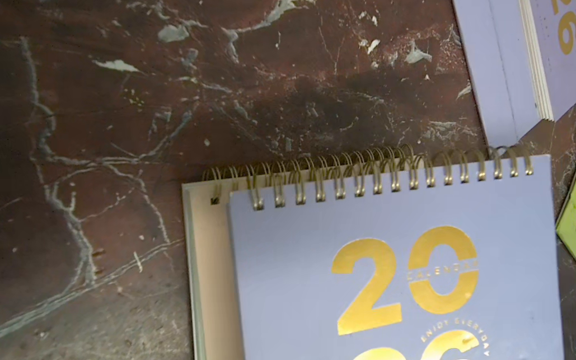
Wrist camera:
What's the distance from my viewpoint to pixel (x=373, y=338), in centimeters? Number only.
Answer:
16.5
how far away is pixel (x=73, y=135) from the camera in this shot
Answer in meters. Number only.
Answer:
0.158
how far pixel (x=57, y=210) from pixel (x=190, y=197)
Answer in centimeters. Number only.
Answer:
5.0
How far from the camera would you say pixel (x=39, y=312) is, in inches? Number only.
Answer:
6.2
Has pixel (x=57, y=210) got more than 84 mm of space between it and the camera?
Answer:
Yes.
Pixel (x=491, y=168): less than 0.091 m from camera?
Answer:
No.
